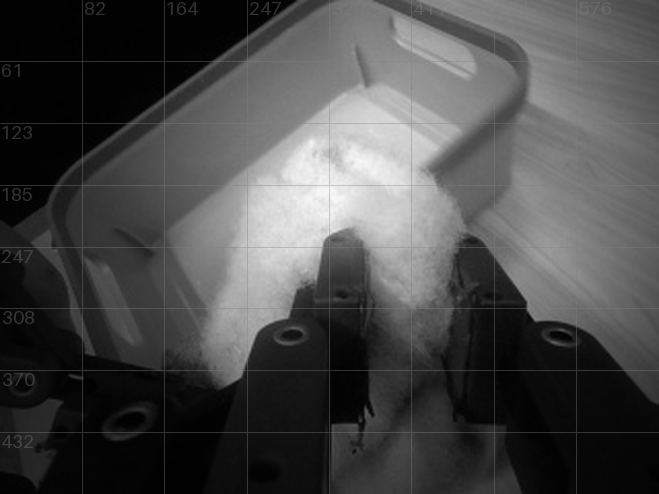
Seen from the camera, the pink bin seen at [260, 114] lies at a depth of 14.0 in.
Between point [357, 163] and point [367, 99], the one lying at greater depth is point [367, 99].
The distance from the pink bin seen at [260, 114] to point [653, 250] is 11.2 in.
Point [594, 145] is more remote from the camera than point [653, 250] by 1.8 in.
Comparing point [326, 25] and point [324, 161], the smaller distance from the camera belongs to point [324, 161].
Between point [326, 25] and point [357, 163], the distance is 11.3 in.
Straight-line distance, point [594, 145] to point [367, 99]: 7.0 in.
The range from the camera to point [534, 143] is 12.0 in.
